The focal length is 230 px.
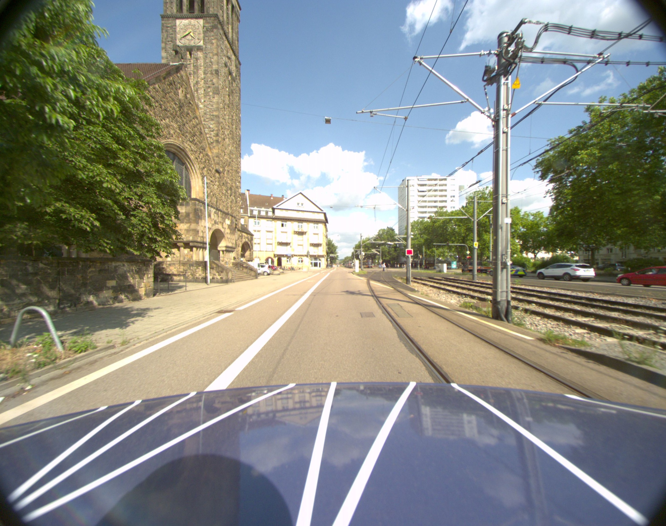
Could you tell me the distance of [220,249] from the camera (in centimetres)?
2392

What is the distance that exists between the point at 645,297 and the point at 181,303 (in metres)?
20.3

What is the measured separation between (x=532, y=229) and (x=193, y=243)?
286 ft

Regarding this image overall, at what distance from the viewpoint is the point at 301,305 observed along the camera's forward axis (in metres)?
9.62

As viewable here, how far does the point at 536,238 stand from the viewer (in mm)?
69095

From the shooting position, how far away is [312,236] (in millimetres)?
74081

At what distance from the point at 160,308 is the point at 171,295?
12.8 ft

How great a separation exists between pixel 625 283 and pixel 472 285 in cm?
1017

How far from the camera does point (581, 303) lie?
10289 millimetres

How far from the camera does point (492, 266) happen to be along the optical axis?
636 cm

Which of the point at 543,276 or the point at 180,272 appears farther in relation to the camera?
the point at 543,276

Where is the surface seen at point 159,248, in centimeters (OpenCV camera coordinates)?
(-768, -77, 1029)

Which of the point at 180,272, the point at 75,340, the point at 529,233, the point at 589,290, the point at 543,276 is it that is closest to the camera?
the point at 75,340

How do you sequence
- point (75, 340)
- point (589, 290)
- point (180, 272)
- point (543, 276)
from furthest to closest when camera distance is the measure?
point (543, 276) > point (180, 272) > point (589, 290) > point (75, 340)

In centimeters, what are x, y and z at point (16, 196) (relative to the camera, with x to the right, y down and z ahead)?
(-483, -106, 356)

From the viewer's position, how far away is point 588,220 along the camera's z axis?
2657cm

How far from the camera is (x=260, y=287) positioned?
1696cm

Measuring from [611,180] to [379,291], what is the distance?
888 inches

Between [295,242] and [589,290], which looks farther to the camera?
[295,242]

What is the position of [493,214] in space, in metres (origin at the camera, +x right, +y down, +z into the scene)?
(4.30, -1.37, 6.31)

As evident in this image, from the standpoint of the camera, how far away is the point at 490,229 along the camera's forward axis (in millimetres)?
6437

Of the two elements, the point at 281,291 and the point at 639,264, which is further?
the point at 639,264

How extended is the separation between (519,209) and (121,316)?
265 feet
